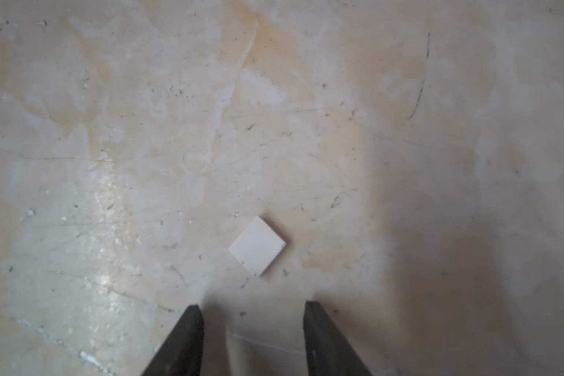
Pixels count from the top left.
Determine whether the white usb cover is narrower than 3 centimeters.
=> yep
